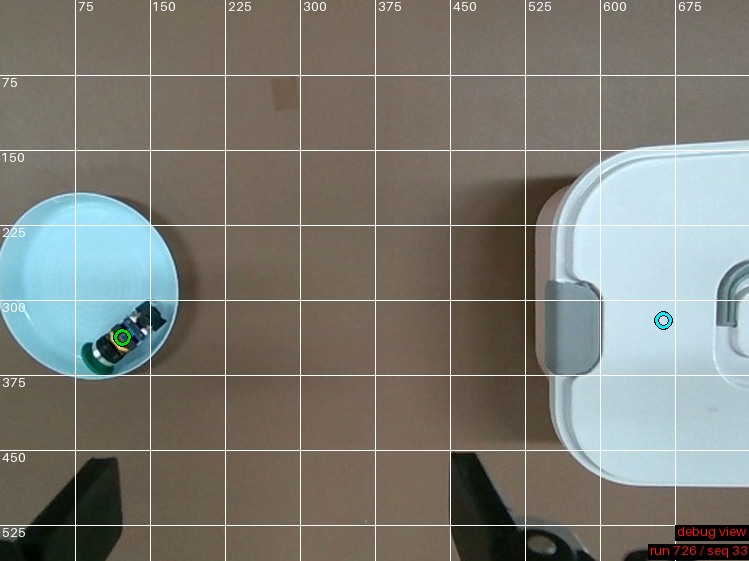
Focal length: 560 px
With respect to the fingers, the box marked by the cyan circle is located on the right.
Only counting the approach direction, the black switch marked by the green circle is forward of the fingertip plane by 355 millimetres.
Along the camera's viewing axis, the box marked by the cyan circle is 370 millimetres out.
